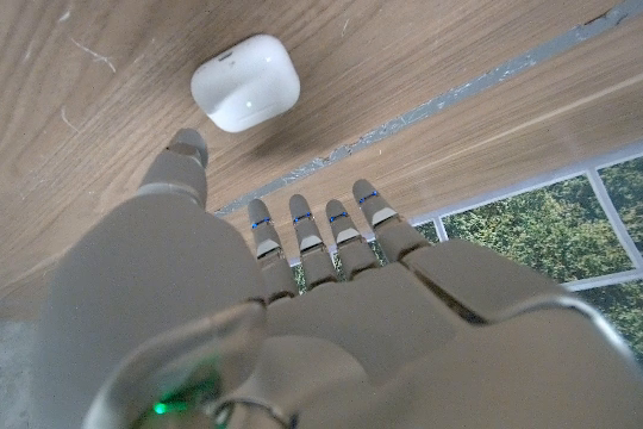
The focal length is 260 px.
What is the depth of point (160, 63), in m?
0.146
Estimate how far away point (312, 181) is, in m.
0.286
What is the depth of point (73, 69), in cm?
14.0
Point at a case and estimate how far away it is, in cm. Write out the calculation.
Location: (245, 81)
Edges: (201, 108), (292, 62)
Size in pixels = sqrt((292 - 201)**2 + (108 - 62)**2) = 102 px
Actual size ~ 5.6 cm
Depth = focal length * actual size / size in pixels = 260 * 5.6 / 102 = 14.3 cm
